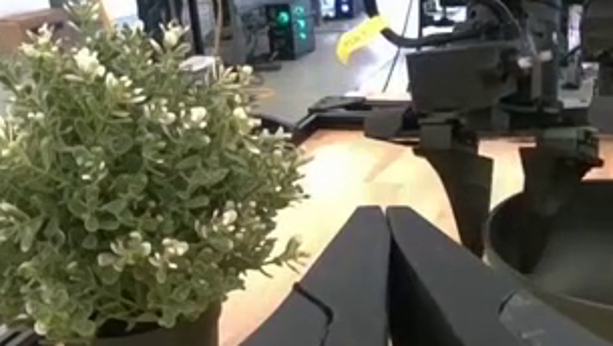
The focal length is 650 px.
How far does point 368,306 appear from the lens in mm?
71

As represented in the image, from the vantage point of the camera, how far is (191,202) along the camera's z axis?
0.278 m

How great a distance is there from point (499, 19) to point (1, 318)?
10.81 inches

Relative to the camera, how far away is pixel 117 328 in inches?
11.96

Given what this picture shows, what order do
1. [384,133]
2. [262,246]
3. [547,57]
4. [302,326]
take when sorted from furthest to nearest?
[384,133], [547,57], [262,246], [302,326]

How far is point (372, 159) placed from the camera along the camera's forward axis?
704 mm

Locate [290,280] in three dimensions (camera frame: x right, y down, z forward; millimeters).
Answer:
(-11, 79, 490)

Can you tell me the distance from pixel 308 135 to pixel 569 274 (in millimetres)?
458

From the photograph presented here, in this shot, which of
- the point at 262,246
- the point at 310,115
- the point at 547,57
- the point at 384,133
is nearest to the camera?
the point at 262,246

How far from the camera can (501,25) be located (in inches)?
13.21

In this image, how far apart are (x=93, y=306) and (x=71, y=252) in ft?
0.081

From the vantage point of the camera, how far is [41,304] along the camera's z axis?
0.822 feet

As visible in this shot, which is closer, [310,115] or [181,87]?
[181,87]

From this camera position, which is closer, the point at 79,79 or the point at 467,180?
the point at 79,79

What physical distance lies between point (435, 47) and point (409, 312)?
0.914 ft

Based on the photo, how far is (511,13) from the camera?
343 millimetres

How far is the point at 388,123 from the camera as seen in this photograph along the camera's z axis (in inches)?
16.13

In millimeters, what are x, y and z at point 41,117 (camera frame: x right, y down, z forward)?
(-110, -23, 272)

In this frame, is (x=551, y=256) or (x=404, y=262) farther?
(x=551, y=256)

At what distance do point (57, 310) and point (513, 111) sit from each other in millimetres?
250

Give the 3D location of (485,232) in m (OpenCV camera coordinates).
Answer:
(0.093, 0.030, 0.339)

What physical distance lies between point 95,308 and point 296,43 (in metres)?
4.724

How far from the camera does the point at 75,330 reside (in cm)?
26.7
